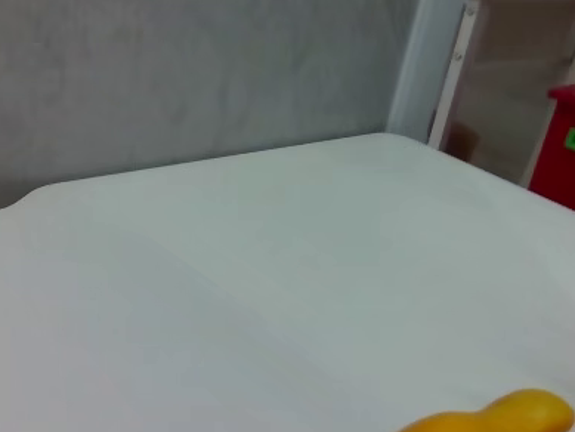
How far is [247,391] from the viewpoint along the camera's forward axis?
0.423m

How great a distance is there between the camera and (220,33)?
66.3cm

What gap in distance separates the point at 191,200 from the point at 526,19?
4.138 feet

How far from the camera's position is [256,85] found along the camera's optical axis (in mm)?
716

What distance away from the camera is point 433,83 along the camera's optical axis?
856 mm

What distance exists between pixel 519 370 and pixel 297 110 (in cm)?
34.5

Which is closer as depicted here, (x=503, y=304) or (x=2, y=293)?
(x=2, y=293)

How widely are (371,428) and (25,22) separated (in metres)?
0.319

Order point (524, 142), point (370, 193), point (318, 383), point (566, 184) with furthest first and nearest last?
point (524, 142)
point (566, 184)
point (370, 193)
point (318, 383)

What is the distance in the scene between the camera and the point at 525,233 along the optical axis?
674 mm

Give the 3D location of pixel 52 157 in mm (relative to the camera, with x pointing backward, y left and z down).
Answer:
(-603, 159, -40)

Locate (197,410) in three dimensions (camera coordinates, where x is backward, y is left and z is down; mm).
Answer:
(-402, 40, 87)

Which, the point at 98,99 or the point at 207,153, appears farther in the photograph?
the point at 207,153

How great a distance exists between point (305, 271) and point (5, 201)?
8.19 inches

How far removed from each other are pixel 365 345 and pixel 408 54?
0.415 m

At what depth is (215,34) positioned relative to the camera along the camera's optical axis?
2.167ft

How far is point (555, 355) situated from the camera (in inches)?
20.19

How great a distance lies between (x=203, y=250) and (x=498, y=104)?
1377 mm

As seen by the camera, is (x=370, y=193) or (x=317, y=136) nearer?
(x=370, y=193)

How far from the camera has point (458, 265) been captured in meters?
0.598

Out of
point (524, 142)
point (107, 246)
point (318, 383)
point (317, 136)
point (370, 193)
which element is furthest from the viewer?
point (524, 142)

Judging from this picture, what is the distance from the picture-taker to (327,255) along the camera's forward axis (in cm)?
57.4

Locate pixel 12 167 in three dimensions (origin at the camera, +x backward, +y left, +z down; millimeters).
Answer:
(-584, 181, -32)
